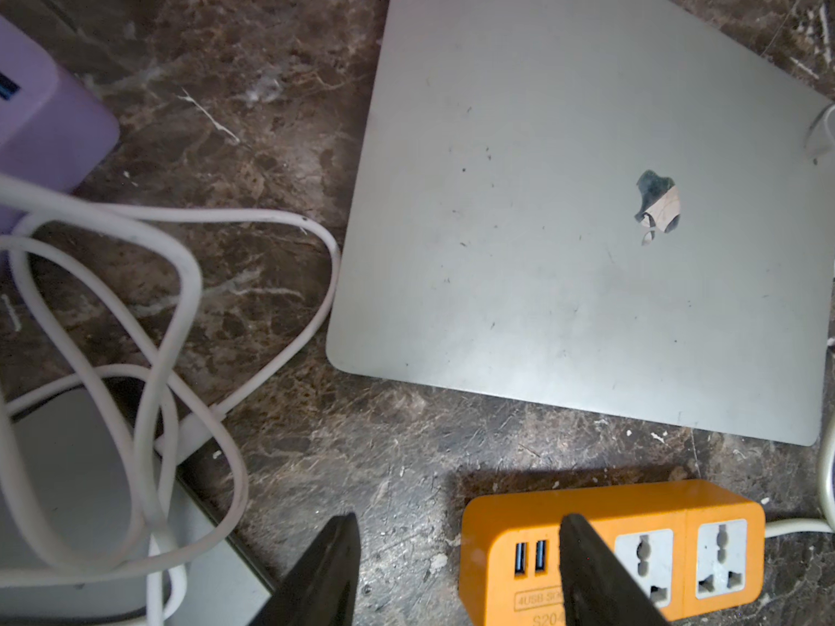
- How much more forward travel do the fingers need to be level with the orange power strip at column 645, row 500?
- 6.5 centimeters ahead.
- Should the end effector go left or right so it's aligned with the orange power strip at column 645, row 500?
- Easy: right.
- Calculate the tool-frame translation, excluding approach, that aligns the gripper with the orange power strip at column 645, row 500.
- It's 9.5 centimeters right and 6.7 centimeters down.
